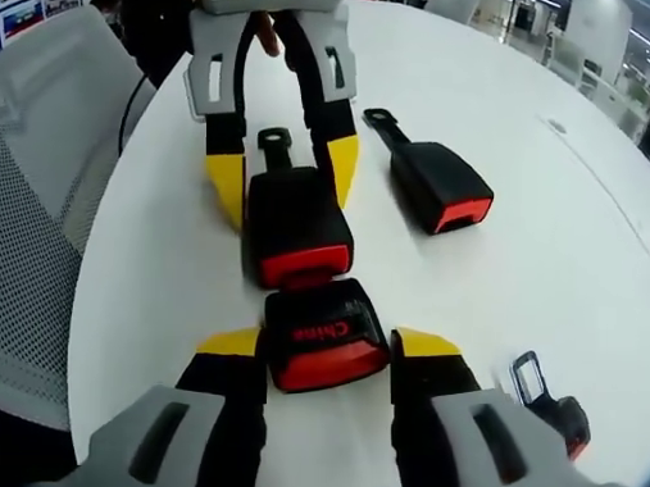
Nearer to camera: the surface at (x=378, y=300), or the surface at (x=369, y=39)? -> Should be the surface at (x=378, y=300).
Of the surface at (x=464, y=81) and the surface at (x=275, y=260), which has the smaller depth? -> Closer: the surface at (x=275, y=260)
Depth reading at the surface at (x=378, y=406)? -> About 4.3 inches.
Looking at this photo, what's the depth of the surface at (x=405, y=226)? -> I'd say 6.8 inches.
